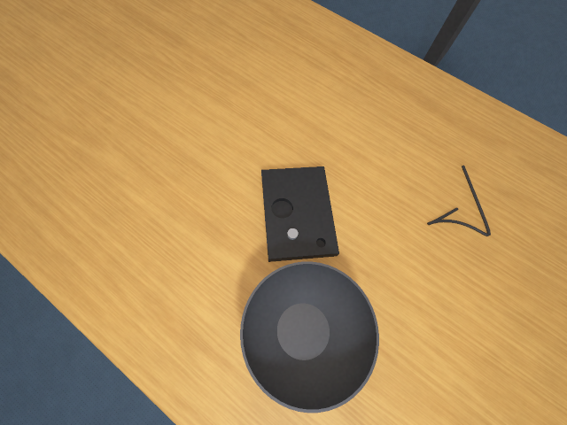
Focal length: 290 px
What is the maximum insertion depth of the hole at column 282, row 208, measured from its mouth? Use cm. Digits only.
1
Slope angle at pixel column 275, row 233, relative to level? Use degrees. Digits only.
0
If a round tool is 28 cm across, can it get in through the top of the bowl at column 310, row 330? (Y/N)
N
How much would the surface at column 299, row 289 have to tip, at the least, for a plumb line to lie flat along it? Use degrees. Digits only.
46
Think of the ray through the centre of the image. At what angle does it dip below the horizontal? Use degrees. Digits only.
67
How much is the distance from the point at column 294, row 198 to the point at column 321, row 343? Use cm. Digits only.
22
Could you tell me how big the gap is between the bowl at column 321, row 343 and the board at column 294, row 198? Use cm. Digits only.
3
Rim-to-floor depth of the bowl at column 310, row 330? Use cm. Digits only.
7
